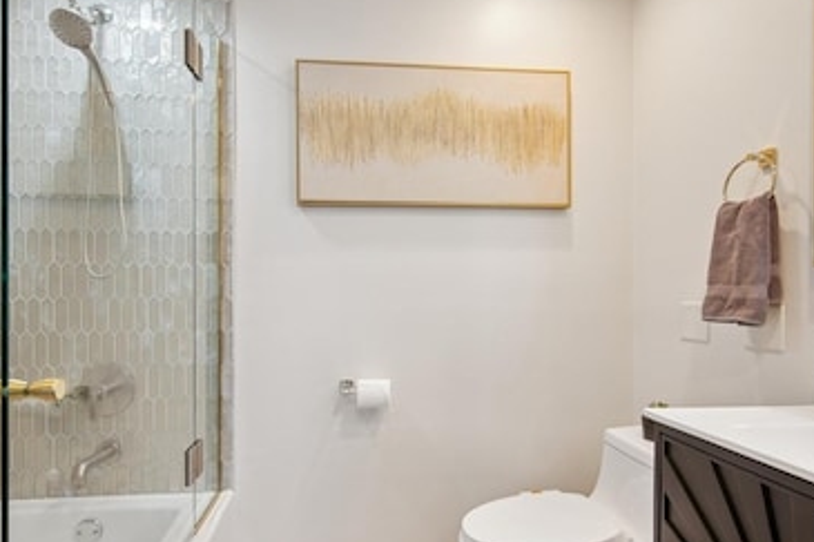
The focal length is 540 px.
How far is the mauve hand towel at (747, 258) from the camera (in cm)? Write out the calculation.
Edge pixels: (766, 191), (746, 326)
True span ≈ 34.4 cm
Span in the image = sqrt((766 - 746)^2 + (326 - 191)^2) = 136 px
Depth = focal length * true span / span in the image = 540 * 34.4 / 136 = 136.6 cm
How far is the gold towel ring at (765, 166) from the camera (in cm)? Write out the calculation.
Edge pixels: (725, 174), (777, 174)
True span ≈ 13.3 cm
Span in the image = 777 - 725 = 52 px
Depth = focal length * true span / span in the image = 540 * 13.3 / 52 = 138.1 cm
